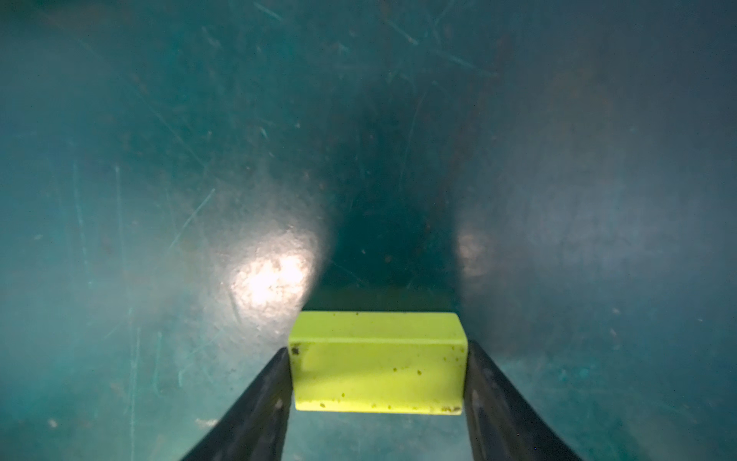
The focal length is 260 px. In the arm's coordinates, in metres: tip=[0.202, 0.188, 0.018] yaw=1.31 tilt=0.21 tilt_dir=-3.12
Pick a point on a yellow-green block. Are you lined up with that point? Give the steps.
Yellow-green block: pixel (372, 362)
Where the gripper would land: (367, 359)
Gap right in the picture ~ 0.002 m
Gap up in the picture ~ 0.004 m
Picture right, in the arm's axes = (cos(yaw), sin(yaw)) = (cos(1.31), sin(1.31)) = (0.258, 0.966)
Picture up, in the arm's axes = (-sin(yaw), cos(yaw)) = (-0.966, 0.258)
Move = gap right * picture right + gap up * picture up = 0.002 * (0.258, 0.966) + 0.004 * (-0.966, 0.258) = (-0.003, 0.003) m
New position = tip + move = (0.202, 0.188) + (-0.003, 0.003) = (0.199, 0.191) m
Distance to move = sqrt((-0.003)**2 + 0.003**2) = 0.004 m
Lined up (within 0.02 m)? 0.004 < 0.02, so yes
